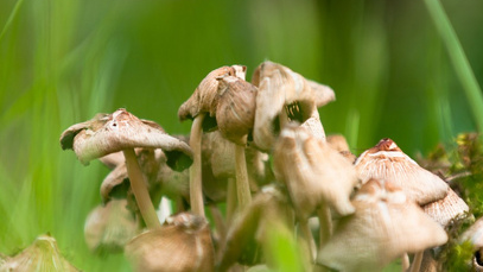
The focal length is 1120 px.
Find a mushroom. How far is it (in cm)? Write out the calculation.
Position in the image: (198, 116)
Edge pixels: (192, 210), (213, 70)
Size in the image = √((213 − 192)² + (210 − 70)²) = 142 px
Real size ≈ 3.8 cm
Depth = focal length × real size / size in the image = 1120 × 3.8 / 142 = 30.0 cm
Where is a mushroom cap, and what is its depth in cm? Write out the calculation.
Position in the image: (118, 137)
Edge pixels: (61, 137), (185, 143)
Size in the image = √((185 − 61)² + (143 − 137)²) = 124 px
Real size ≈ 3.2 cm
Depth = focal length × real size / size in the image = 1120 × 3.2 / 124 = 28.9 cm
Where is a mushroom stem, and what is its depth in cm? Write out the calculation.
Position in the image: (196, 166)
Edge pixels: (196, 214), (199, 113)
Size in the image = √((199 − 196)² + (214 − 113)²) = 101 px
Real size ≈ 2.8 cm
Depth = focal length × real size / size in the image = 1120 × 2.8 / 101 = 31.0 cm
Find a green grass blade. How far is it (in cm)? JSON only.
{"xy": [451, 43], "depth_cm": 33.0}
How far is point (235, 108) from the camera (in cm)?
28.2
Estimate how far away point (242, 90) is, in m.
0.283
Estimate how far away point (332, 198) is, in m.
0.264
